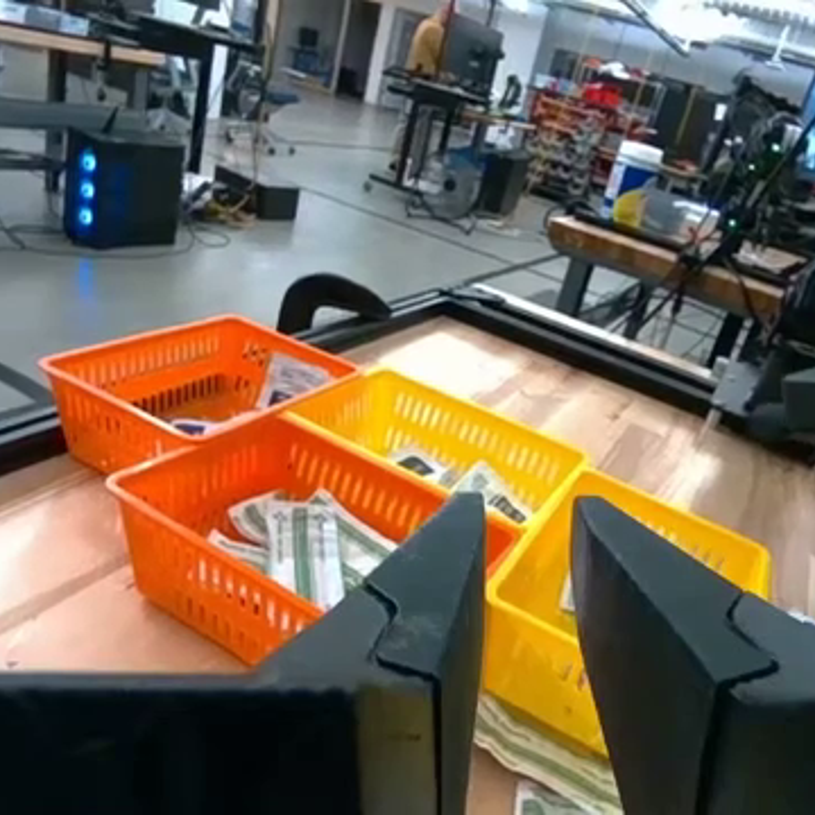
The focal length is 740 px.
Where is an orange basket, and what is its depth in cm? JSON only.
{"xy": [184, 372], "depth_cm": 48.0}
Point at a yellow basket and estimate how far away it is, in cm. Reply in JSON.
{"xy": [533, 646], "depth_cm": 29.8}
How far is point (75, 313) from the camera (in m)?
2.233
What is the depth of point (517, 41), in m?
4.042
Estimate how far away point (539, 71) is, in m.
4.068
